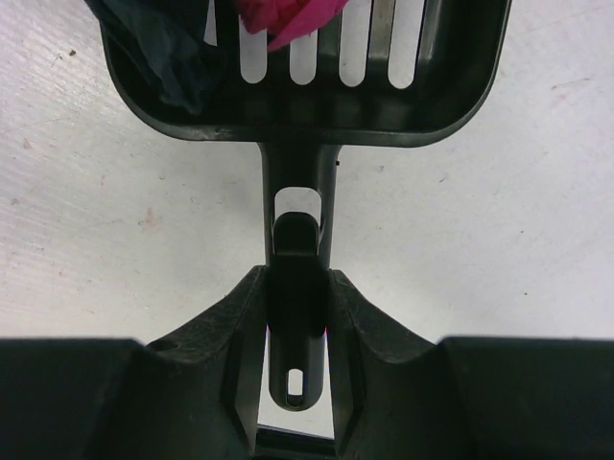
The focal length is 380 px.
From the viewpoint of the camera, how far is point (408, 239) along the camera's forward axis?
0.217 meters

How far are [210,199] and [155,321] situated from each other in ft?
0.268

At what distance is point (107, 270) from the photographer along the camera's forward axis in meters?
0.182

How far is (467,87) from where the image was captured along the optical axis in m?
0.104

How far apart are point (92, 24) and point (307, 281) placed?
0.375ft

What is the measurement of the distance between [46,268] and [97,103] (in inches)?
3.33

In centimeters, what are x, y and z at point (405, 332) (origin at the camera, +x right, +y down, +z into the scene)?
(2.3, 2.3, 8.5)

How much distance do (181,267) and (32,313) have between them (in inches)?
3.03

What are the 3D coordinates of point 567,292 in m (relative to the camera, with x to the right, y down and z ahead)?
(0.202, 0.049, 0.287)

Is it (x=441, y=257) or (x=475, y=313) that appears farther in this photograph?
(x=475, y=313)

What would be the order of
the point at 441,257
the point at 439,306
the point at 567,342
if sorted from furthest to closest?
the point at 439,306 > the point at 441,257 > the point at 567,342

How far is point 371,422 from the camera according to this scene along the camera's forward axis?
0.062m

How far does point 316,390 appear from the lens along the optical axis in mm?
137

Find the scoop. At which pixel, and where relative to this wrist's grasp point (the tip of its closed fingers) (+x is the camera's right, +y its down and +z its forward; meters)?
(317, 105), offset (0.007, -0.055, -0.036)

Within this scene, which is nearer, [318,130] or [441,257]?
[318,130]

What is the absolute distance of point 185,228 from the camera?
17.9cm

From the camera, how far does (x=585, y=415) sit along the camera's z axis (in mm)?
30

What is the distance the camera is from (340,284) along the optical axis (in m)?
0.122
